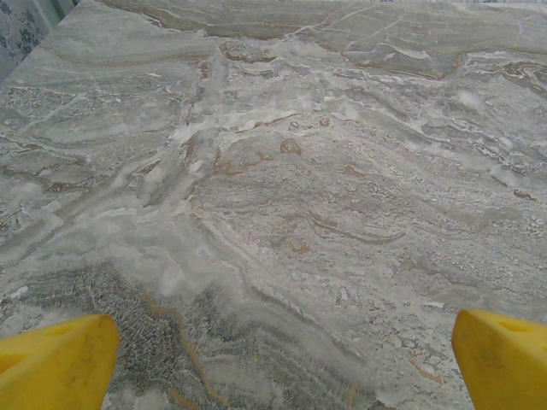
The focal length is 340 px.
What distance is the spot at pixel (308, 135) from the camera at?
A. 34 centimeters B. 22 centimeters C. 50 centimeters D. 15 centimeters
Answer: B.
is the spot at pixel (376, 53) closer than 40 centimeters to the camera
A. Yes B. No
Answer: A.
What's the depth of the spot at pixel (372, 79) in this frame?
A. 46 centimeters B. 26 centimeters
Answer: B.
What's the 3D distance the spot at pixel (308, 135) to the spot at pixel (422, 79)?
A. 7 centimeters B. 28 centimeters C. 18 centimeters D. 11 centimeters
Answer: D.
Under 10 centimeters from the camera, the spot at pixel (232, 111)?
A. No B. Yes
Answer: A.
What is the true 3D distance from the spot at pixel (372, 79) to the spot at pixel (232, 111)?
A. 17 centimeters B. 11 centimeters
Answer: B.
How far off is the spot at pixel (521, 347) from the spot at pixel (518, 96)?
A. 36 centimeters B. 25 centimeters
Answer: B.
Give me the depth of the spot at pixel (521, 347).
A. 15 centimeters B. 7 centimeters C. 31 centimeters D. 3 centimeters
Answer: B.
